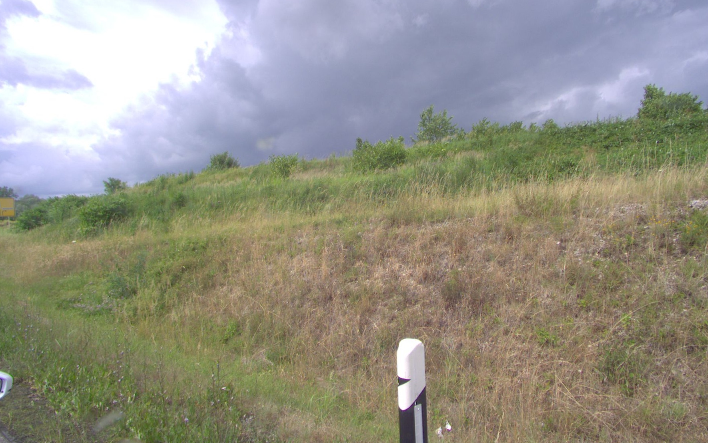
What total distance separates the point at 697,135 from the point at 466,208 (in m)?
14.5

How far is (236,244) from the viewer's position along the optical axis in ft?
31.0

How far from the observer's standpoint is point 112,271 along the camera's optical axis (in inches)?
368

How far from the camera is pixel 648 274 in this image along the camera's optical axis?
4.80 meters

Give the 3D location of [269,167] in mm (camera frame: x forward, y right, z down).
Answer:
(31204, -6707, -4079)

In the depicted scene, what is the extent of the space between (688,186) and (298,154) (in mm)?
21921

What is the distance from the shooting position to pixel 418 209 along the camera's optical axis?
7985mm

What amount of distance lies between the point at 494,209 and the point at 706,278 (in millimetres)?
3287

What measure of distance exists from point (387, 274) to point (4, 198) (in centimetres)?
9299

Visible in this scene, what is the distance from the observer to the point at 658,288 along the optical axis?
14.9ft

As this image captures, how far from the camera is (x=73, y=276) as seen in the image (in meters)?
10.7

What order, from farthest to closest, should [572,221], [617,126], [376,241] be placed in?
[617,126]
[376,241]
[572,221]

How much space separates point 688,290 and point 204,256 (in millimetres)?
9064

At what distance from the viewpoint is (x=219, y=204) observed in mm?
19978

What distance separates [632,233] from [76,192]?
66139mm

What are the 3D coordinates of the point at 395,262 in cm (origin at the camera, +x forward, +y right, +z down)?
(684, 72, 69)

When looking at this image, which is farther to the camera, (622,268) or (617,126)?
(617,126)

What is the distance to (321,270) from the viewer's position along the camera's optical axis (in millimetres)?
7423

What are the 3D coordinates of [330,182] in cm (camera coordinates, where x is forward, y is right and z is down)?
(1940, -115, -187)

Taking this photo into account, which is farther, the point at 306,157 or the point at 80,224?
the point at 306,157

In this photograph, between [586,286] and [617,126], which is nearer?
[586,286]

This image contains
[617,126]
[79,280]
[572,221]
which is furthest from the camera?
[617,126]

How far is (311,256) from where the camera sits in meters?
8.03
